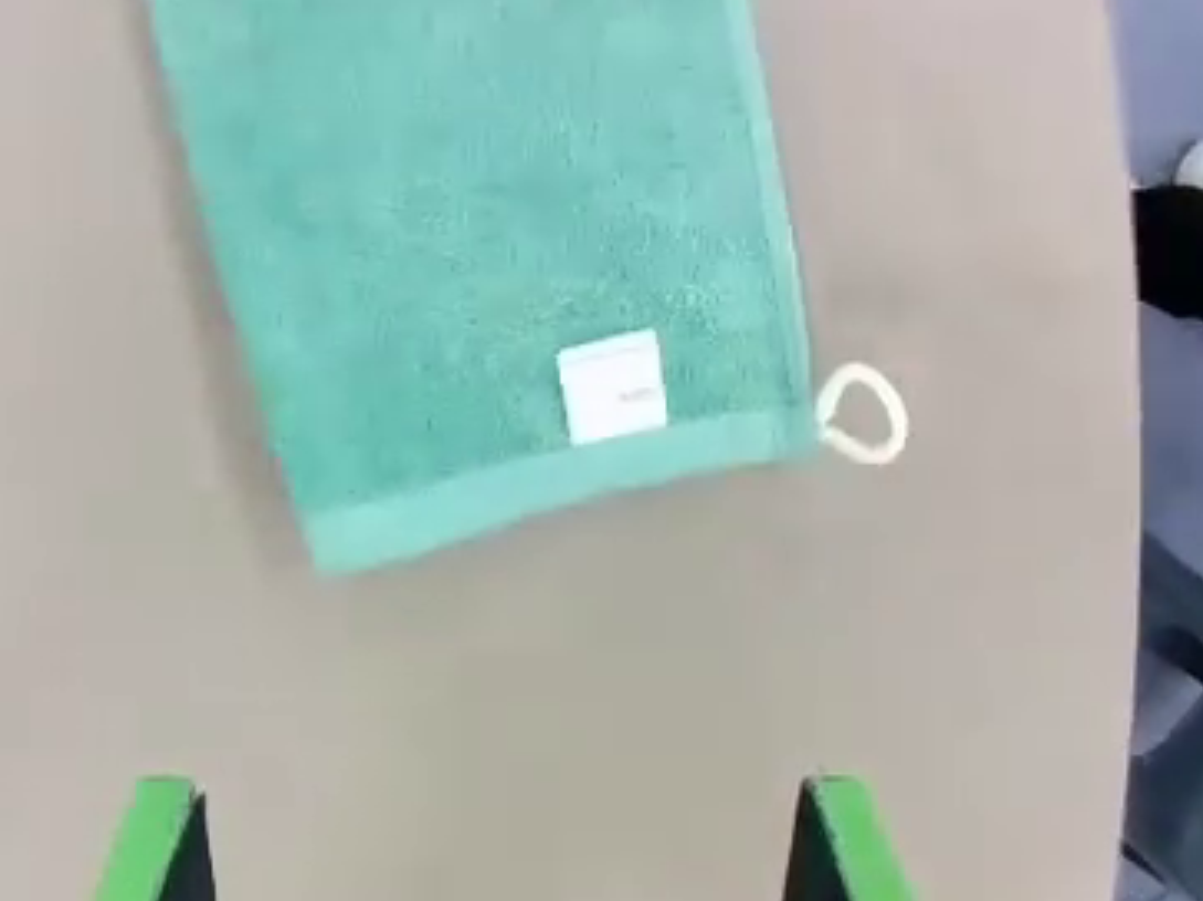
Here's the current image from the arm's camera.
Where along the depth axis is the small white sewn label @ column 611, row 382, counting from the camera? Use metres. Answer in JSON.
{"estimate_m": 0.37}
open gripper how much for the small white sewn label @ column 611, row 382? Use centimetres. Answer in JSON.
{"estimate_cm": 3}
